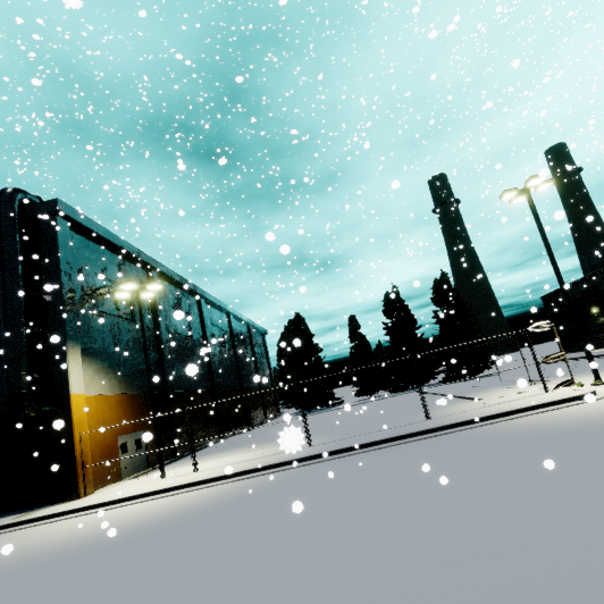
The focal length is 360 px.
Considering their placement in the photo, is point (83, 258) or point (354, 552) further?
point (83, 258)

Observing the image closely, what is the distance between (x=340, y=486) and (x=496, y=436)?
541 centimetres

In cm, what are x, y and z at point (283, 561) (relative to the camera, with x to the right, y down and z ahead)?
(-32, 448, 610)

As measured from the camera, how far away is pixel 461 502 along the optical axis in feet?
22.1

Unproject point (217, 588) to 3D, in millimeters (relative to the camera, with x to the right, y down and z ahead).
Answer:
(-1351, 4619, 5718)

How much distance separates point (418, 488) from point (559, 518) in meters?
3.26

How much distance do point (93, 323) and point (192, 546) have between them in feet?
59.8

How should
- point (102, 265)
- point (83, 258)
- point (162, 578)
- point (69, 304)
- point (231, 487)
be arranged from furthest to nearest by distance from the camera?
point (102, 265)
point (83, 258)
point (69, 304)
point (231, 487)
point (162, 578)

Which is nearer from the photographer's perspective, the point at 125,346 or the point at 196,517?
the point at 196,517

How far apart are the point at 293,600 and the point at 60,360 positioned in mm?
18716

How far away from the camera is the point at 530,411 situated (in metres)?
13.5

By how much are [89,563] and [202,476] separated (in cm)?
716

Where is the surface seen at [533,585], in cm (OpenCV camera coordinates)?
(263, 323, 390)

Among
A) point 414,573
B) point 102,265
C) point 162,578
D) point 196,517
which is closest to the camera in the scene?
point 414,573

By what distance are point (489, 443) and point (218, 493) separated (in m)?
9.20

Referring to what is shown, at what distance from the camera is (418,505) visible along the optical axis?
7.11 meters

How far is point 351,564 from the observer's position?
540cm

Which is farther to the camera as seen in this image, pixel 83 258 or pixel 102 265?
pixel 102 265

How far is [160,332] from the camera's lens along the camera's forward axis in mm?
29391

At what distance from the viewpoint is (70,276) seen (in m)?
20.9

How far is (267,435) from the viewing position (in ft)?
95.4

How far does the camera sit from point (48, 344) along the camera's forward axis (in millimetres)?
19852

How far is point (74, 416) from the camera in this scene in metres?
18.4
